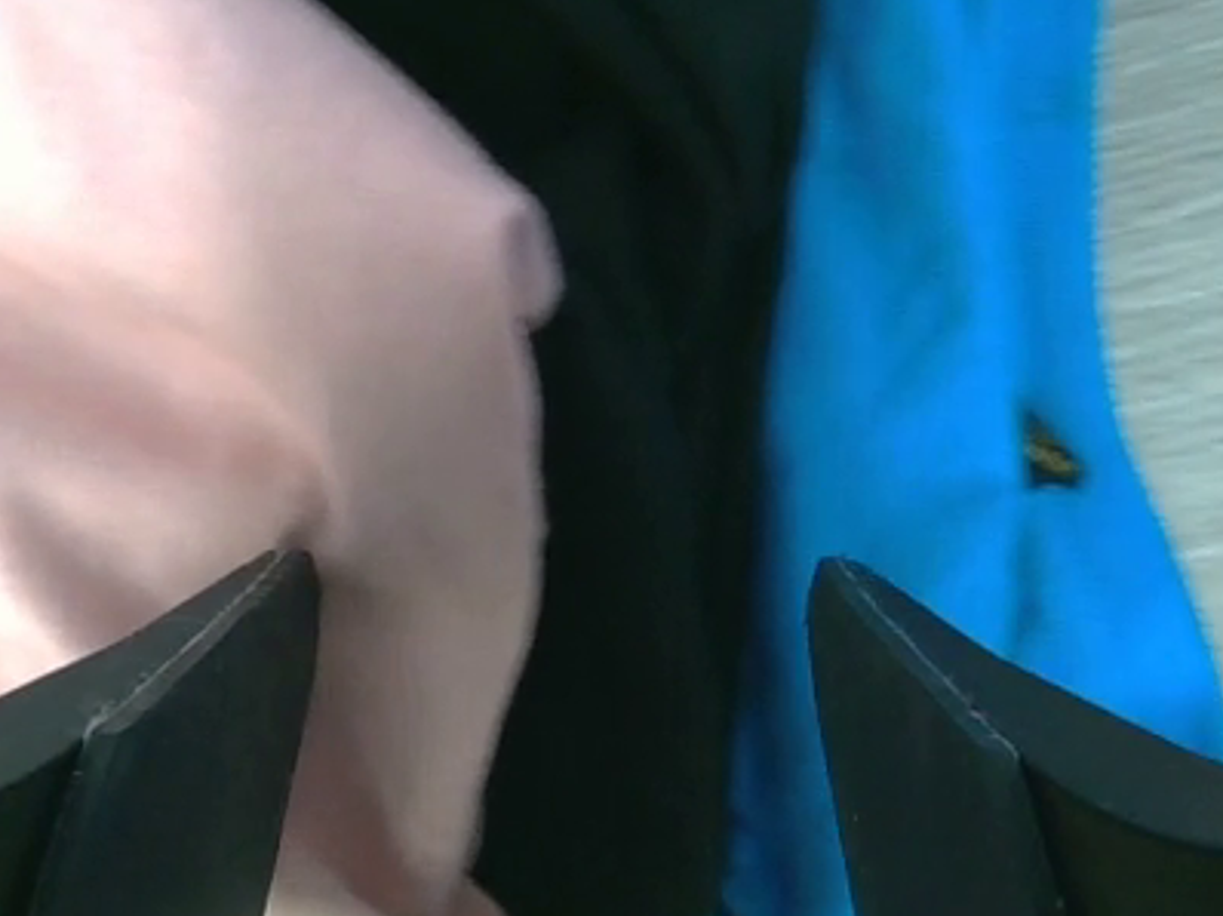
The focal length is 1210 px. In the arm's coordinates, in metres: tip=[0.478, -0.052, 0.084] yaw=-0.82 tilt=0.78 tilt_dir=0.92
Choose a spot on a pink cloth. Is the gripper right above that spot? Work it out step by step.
Pink cloth: at (38, 278)
Going straight down, the gripper lands at: (556, 583)
Offset right in the image ≈ -0.063 m
Offset up in the image ≈ 0.037 m
Image right, in the arm's axes = (cos(yaw), sin(yaw)) = (cos(-0.82), sin(-0.82)) = (0.682, -0.731)
Image up, in the arm's axes = (-sin(yaw), cos(yaw)) = (0.731, 0.682)
Move = offset right * image right + offset up * image up = -0.063 * (0.682, -0.731) + 0.037 * (0.731, 0.682) = (-0.016, 0.071) m
New position = tip + move = (0.478, -0.052) + (-0.016, 0.071) = (0.462, 0.019) m
Length of the move = sqrt((-0.016)^2 + 0.071^2) = 0.073 m
Lined up (within 0.02 m)? 0.073 >= 0.02, so no
